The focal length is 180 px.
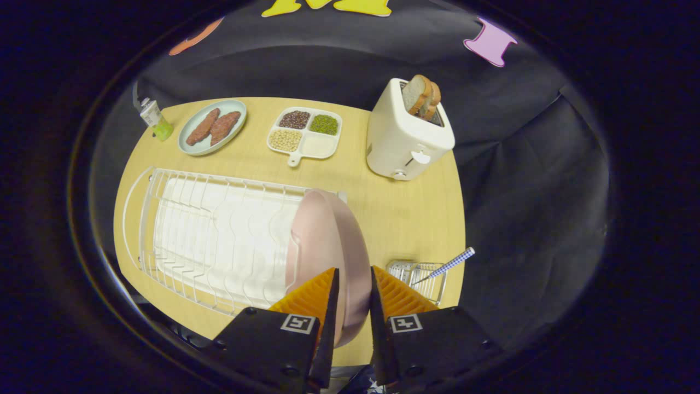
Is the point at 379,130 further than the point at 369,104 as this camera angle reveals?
No

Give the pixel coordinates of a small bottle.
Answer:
(156, 120)

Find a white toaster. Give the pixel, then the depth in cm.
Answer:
(404, 142), 26.7 cm

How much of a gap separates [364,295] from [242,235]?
11.02 inches

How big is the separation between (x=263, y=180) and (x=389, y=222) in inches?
11.06

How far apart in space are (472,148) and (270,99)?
838 millimetres

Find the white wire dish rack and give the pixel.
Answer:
(219,235)

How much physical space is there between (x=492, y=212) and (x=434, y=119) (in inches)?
24.08

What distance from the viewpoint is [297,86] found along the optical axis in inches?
15.72

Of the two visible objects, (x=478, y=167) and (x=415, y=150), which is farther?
(x=478, y=167)

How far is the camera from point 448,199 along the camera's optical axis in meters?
0.43

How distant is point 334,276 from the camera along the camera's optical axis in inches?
5.00

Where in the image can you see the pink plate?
(322,241)

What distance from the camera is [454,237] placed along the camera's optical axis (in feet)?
1.31

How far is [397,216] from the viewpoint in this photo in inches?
14.80

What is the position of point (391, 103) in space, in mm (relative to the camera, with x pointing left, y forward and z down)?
(-66, 268, -204)

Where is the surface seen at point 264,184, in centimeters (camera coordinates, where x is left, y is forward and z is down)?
(17.5, 30.8, -3.9)

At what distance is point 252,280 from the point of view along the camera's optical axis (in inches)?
9.86

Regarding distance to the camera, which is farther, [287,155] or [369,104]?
[369,104]

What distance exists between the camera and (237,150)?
32.9cm

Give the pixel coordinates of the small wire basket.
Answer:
(416, 275)

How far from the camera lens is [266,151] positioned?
0.35 metres
